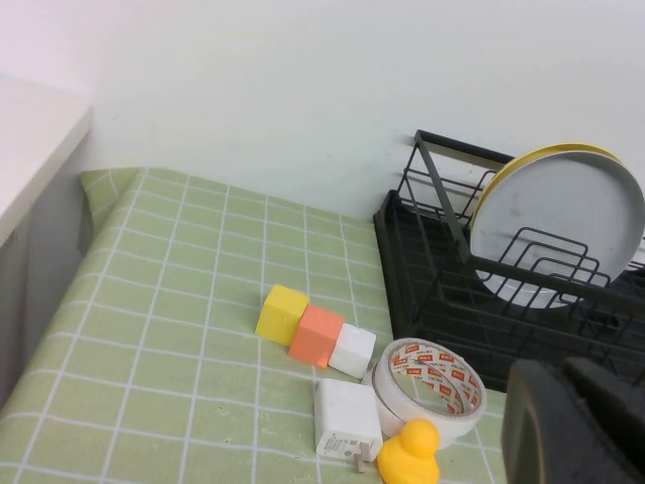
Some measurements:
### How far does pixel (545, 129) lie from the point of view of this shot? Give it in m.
approximately 0.782m

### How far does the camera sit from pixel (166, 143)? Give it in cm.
approximately 77.0cm

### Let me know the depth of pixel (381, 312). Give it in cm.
approximately 66.3cm

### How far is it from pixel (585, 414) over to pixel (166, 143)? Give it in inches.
approximately 29.0in

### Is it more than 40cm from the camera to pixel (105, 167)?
yes

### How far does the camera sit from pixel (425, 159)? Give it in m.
approximately 0.736m

